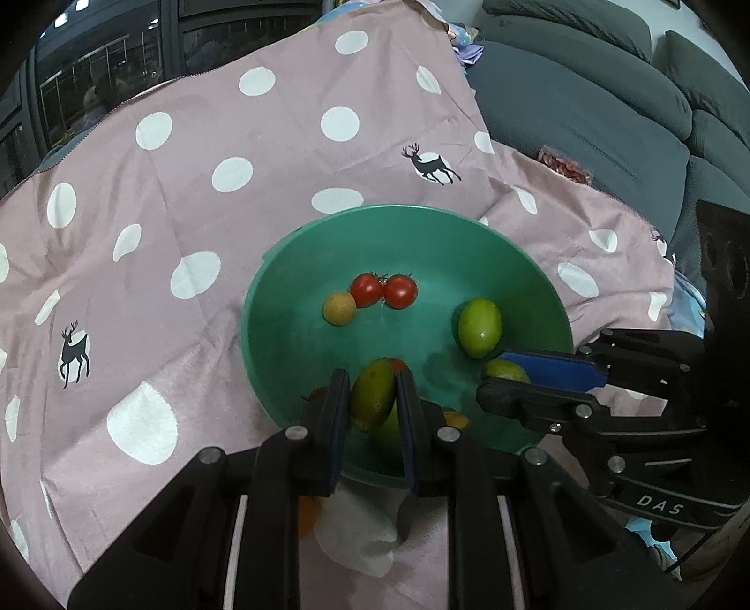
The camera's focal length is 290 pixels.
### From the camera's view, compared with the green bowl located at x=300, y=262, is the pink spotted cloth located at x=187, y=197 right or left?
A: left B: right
A

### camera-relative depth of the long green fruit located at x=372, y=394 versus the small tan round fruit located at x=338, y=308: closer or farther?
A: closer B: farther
A

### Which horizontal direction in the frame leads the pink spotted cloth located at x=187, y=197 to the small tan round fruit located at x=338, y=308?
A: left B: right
B

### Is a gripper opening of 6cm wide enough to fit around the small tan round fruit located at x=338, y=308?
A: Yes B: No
A

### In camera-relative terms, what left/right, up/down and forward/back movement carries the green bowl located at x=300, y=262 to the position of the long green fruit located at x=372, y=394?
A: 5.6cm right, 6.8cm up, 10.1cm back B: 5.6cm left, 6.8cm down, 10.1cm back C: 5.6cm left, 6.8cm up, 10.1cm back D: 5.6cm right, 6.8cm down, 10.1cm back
D

